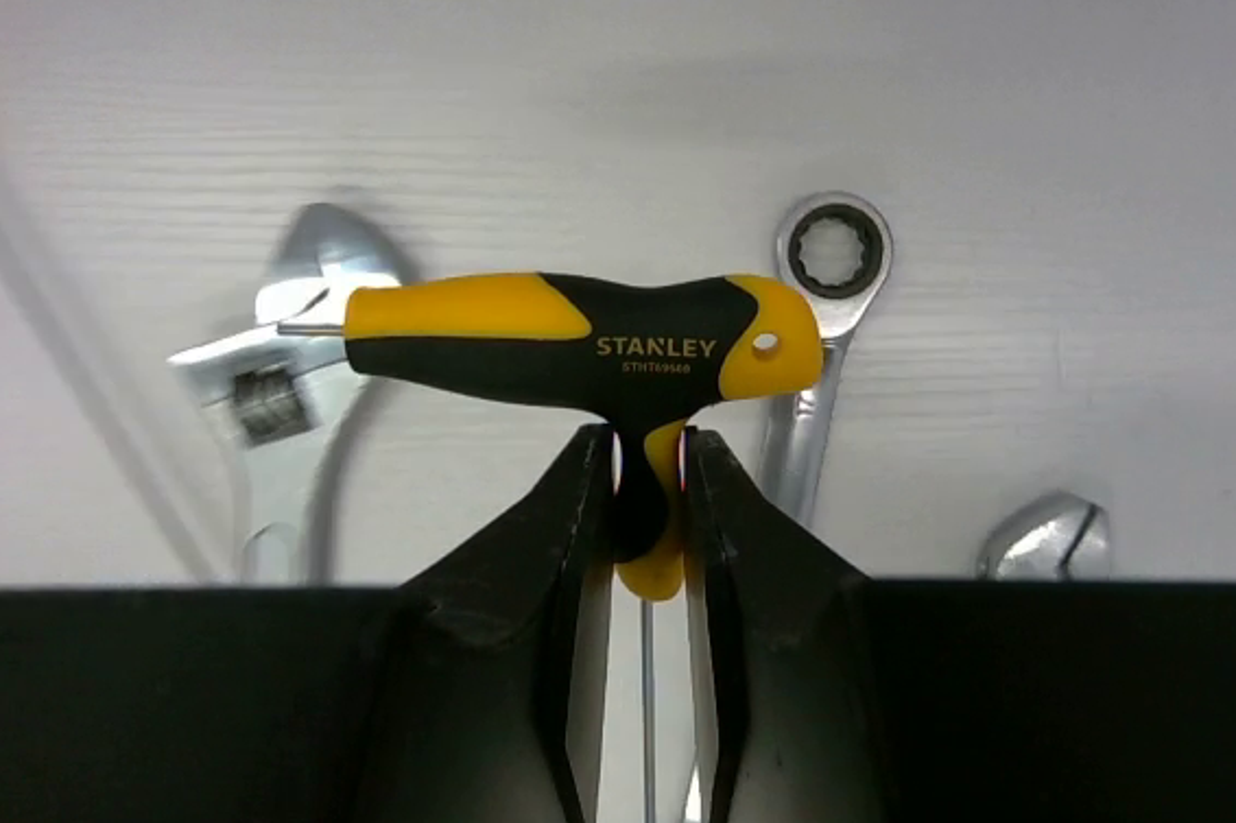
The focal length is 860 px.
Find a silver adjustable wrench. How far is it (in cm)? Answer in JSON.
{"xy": [278, 396], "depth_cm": 23.5}
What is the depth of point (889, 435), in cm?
24.3
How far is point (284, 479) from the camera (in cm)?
23.8
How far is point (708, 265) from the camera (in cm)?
24.2
